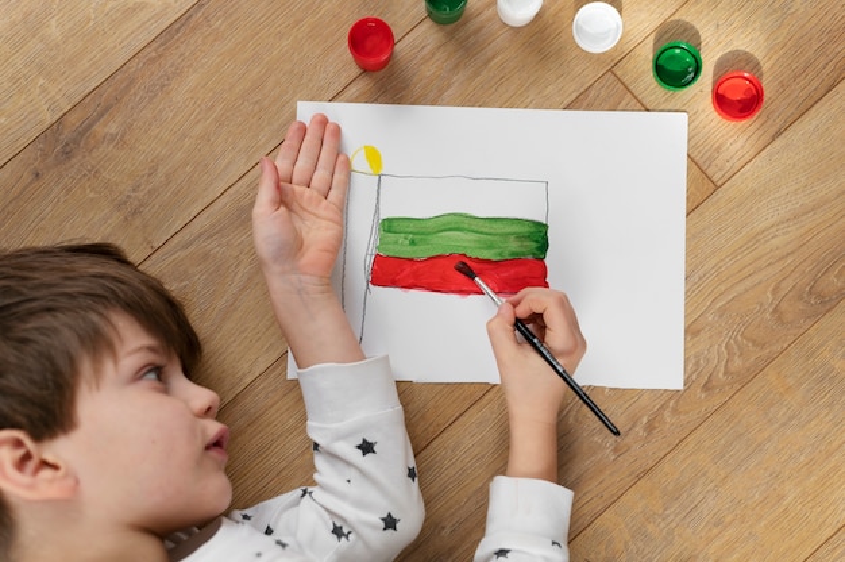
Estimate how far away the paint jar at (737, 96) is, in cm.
93.8
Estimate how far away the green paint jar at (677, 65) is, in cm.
94.0
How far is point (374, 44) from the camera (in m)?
0.94
